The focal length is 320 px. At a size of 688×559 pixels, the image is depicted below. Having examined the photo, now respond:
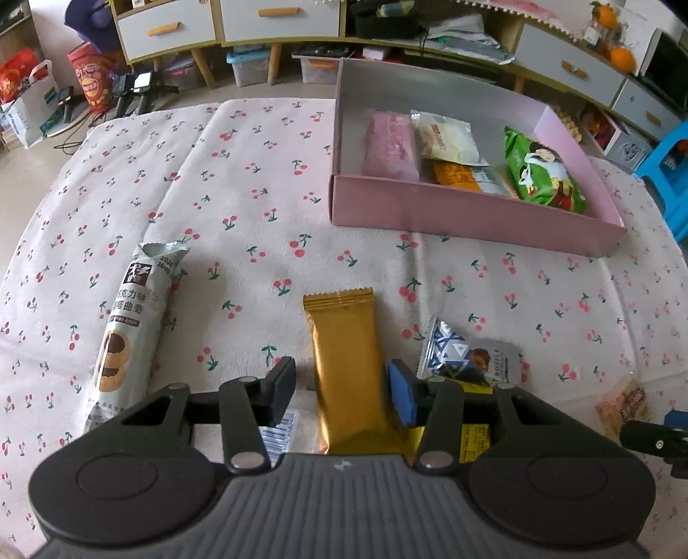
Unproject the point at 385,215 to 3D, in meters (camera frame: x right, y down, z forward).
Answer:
(0.029, -0.050, 0.203)

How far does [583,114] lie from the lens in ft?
3.188

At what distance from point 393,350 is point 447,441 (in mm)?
109

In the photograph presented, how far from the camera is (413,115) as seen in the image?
10.18 inches

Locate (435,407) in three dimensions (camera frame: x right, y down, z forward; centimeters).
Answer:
(2.6, 3.2, 8.2)

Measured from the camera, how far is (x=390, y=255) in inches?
8.06

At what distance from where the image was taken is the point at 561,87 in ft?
2.422

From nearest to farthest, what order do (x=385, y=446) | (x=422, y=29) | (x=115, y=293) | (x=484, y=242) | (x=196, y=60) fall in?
(x=385, y=446), (x=115, y=293), (x=484, y=242), (x=422, y=29), (x=196, y=60)

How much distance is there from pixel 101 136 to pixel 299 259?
0.332 m

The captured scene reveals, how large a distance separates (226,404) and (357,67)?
32.2 centimetres

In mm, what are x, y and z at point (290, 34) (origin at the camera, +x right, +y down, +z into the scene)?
(-154, -785, 729)

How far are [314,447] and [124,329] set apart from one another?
12.0 centimetres

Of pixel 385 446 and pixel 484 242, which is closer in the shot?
pixel 385 446

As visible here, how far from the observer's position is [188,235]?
0.208 metres

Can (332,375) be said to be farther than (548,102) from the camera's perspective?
No

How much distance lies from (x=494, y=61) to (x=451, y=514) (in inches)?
43.15

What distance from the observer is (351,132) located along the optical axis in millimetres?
265

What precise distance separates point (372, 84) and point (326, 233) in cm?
19.6

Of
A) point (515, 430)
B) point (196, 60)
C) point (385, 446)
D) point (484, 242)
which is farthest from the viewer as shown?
point (196, 60)

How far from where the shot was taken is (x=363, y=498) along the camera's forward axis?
49 millimetres

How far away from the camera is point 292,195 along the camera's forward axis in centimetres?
22.7

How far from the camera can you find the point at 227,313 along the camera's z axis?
0.182 m

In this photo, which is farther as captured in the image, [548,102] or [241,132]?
[548,102]
